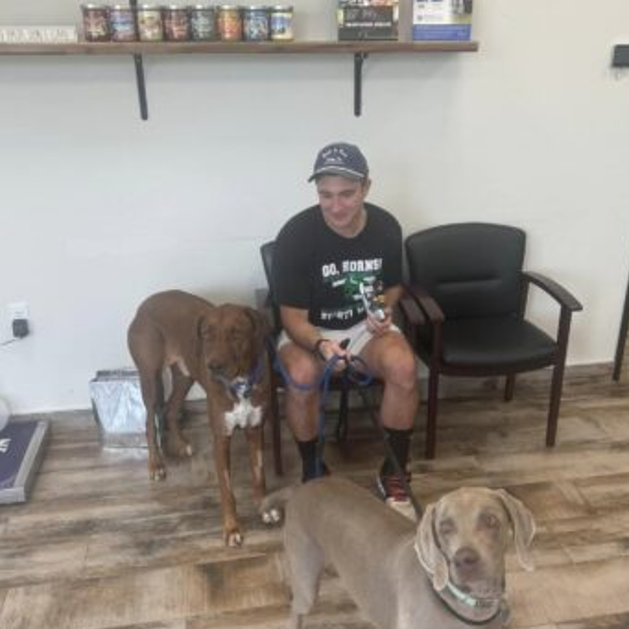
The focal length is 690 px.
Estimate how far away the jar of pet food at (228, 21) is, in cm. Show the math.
Opposite edges: (229, 4), (229, 41)
True size ~ 13.7 cm
Apparent size = 41 - 4 = 37 px
Distance = focal length * true size / apparent size = 690 * 13.7 / 37 = 255.5 cm
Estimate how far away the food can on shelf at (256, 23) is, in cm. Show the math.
Opposite edges: (256, 6), (256, 41)
True size ~ 13.3 cm
Apparent size = 41 - 6 = 35 px
Distance = focal length * true size / apparent size = 690 * 13.3 / 35 = 262.2 cm
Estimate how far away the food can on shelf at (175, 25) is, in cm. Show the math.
Opposite edges: (176, 5), (176, 41)
True size ~ 13.3 cm
Apparent size = 41 - 5 = 36 px
Distance = focal length * true size / apparent size = 690 * 13.3 / 36 = 254.9 cm
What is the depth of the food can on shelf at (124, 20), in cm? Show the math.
Opposite edges: (122, 5), (122, 41)
True size ~ 13.3 cm
Apparent size = 41 - 5 = 36 px
Distance = focal length * true size / apparent size = 690 * 13.3 / 36 = 254.9 cm
